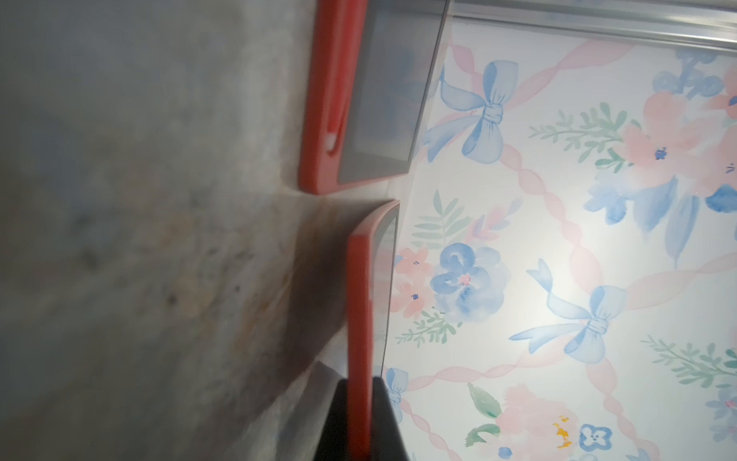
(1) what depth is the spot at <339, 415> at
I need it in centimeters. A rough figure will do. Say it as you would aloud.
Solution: seven centimetres
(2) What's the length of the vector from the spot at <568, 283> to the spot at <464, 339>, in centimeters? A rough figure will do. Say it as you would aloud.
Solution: twenty centimetres
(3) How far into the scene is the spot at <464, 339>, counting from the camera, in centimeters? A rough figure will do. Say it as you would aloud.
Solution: fifty-four centimetres
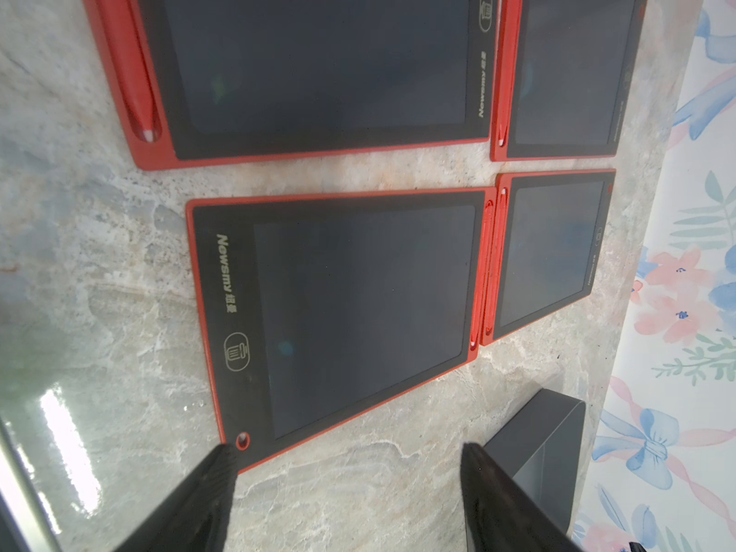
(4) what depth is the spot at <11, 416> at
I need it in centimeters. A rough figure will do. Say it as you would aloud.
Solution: eleven centimetres
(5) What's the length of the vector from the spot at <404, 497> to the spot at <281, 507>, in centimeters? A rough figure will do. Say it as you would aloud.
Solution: thirteen centimetres
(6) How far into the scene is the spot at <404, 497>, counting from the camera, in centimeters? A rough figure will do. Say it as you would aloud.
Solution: twenty-eight centimetres
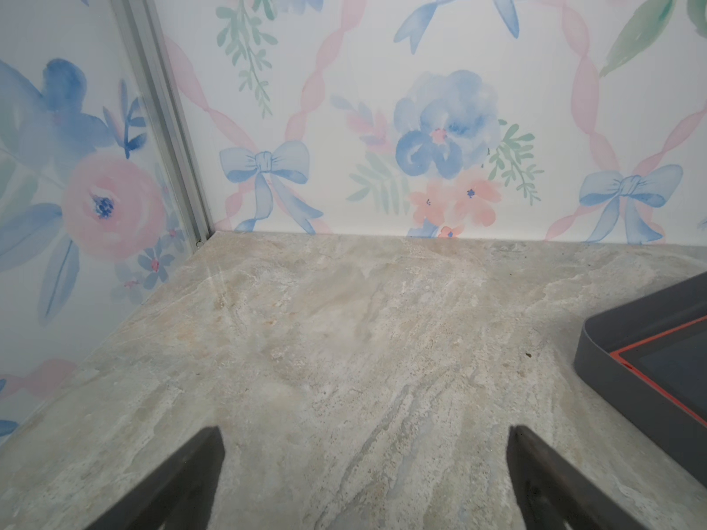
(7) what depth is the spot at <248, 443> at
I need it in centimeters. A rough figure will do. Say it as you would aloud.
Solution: twenty-one centimetres
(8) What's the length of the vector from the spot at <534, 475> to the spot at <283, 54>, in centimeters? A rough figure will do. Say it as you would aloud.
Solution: forty-eight centimetres
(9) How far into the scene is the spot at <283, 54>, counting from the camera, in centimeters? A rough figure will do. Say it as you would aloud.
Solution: forty-one centimetres
